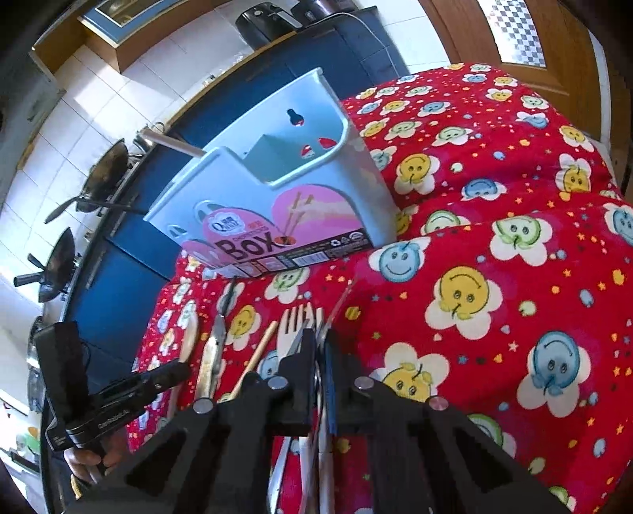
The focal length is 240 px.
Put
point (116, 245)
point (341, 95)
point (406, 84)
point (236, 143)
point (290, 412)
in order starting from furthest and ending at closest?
point (341, 95) → point (116, 245) → point (406, 84) → point (236, 143) → point (290, 412)

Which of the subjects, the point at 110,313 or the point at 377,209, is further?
the point at 110,313

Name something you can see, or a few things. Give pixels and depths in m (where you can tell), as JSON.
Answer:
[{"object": "wooden door", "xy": [533, 35]}, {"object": "steel fork", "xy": [321, 335], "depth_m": 0.117}, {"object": "box", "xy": [276, 206], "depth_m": 0.137}, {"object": "pale fork", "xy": [297, 320], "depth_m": 0.154}]

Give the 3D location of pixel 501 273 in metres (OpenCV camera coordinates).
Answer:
(0.091, -0.001, 0.095)

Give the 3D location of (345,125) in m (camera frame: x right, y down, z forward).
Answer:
(0.015, -0.082, 0.115)

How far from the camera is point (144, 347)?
30.0 cm

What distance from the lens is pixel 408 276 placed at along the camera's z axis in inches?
5.00

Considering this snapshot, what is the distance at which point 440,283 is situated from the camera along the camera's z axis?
4.47 inches

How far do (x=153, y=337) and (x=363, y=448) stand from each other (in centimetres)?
33.9

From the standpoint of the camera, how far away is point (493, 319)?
89 mm

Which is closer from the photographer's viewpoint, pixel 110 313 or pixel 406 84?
pixel 406 84

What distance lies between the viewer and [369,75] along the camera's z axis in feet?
2.829

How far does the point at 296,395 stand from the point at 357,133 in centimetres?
14.0

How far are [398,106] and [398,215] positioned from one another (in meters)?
0.169

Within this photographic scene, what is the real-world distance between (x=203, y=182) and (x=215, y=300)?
143mm

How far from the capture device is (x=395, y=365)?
0.352 feet

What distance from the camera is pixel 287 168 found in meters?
0.167

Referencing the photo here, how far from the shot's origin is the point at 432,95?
209 mm
